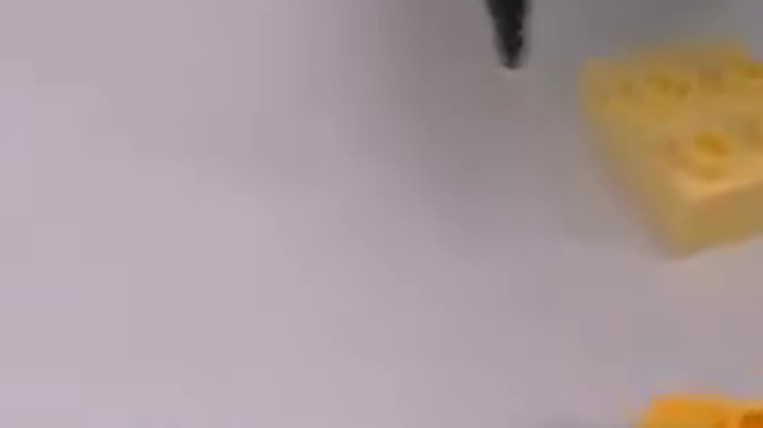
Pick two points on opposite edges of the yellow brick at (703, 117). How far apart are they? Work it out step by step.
True size ≈ 4.3 cm
Edges: (682, 49), (741, 239)
Size in the image = √((741 − 682)² + (239 − 49)²) = 199 px
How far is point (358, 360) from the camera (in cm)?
23.5
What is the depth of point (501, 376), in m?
0.230
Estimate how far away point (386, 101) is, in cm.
28.0
